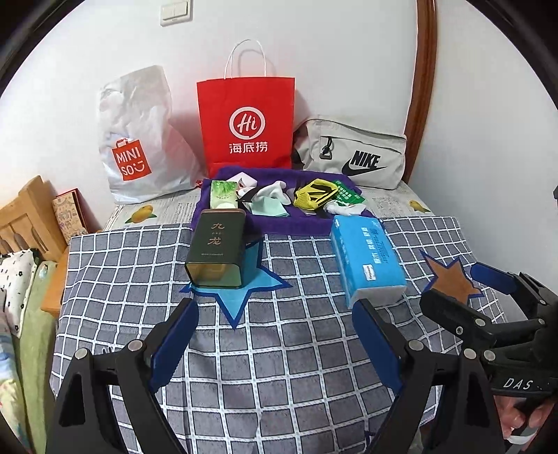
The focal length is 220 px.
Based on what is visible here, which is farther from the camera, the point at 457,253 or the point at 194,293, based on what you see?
the point at 457,253

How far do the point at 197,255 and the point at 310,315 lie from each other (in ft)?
0.59

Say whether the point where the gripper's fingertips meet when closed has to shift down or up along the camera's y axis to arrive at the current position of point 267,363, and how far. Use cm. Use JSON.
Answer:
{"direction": "down", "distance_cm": 11.6}

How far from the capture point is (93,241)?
345 mm

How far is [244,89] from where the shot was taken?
1.288ft

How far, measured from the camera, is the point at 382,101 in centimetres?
55.8

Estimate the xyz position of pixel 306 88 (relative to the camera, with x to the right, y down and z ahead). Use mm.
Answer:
(93, -459, 512)

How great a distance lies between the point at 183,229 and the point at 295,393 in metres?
0.34

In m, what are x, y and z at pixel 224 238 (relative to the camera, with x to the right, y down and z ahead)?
(-0.076, -0.007, 0.309)

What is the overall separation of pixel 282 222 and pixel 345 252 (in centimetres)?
12.9

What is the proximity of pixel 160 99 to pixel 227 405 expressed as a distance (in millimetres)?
539

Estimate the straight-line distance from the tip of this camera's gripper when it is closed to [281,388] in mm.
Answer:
166

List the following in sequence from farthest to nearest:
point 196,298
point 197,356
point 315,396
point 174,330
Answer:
point 196,298, point 197,356, point 315,396, point 174,330

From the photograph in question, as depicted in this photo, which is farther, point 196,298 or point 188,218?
point 188,218

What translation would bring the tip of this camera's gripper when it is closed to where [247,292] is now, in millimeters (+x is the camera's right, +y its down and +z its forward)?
(-43, 39, 186)

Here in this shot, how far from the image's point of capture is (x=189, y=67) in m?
0.40

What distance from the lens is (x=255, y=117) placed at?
0.45 metres

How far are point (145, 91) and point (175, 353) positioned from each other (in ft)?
1.53

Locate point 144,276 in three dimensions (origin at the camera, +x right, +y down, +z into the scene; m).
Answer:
(-0.229, 0.058, 0.321)

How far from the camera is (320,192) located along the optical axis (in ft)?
1.53

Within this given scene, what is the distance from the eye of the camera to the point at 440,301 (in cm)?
9.8

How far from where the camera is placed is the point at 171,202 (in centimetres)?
47.9

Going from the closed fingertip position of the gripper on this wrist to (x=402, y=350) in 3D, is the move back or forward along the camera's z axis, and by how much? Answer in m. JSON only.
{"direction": "back", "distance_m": 0.065}

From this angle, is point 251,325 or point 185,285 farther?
point 185,285

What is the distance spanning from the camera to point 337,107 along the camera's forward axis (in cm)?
56.7

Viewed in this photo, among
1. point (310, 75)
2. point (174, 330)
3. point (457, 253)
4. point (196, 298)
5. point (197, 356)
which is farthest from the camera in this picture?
point (310, 75)

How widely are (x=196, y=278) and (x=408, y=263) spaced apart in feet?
1.27
